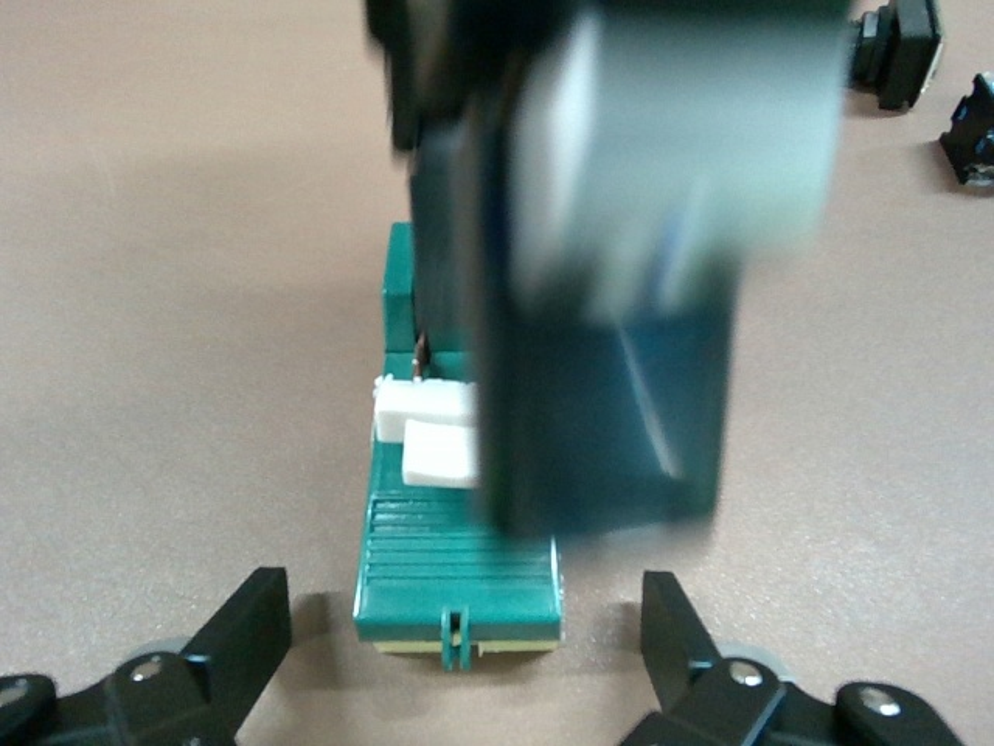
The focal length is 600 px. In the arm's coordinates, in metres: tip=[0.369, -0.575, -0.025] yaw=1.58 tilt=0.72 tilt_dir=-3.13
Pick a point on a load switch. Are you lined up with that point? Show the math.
Load switch: at (458, 536)
Spot straight below the gripper: (464, 607)
Offset right in the image ~ 0.002 m
Offset up in the image ~ 0.003 m
Image right, in the arm's axes = (cos(yaw), sin(yaw)) = (cos(1.58), sin(1.58)) = (-0.009, 1.000)
Image up, in the arm's axes = (-sin(yaw), cos(yaw)) = (-1.000, -0.009)
Move = offset right * image right + offset up * image up = 0.002 * (-0.009, 1.000) + 0.003 * (-1.000, -0.009) = (-0.003, 0.002) m
Goal = tip + move = (0.369, -0.575) + (-0.003, 0.002) = (0.366, -0.573) m
Length of the move = sqrt((-0.003)**2 + 0.002**2) = 0.004 m
Lined up (within 0.02 m)? 0.004 < 0.02, so yes
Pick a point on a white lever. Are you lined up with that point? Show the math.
White lever: at (427, 434)
Spot straight below the gripper: (464, 607)
Offset right in the image ~ -0.004 m
Offset up in the image ~ 0.020 m
Image right, in the arm's axes = (cos(yaw), sin(yaw)) = (cos(1.58), sin(1.58)) = (-0.009, 1.000)
Image up, in the arm's axes = (-sin(yaw), cos(yaw)) = (-1.000, -0.009)
Move = offset right * image right + offset up * image up = -0.004 * (-0.009, 1.000) + 0.020 * (-1.000, -0.009) = (-0.020, -0.004) m
Goal = tip + move = (0.369, -0.575) + (-0.020, -0.004) = (0.349, -0.579) m
Length of the move = sqrt((-0.020)**2 + (-0.004)**2) = 0.02040 m
Lined up (within 0.02 m)? 0.02040 >= 0.02, so no
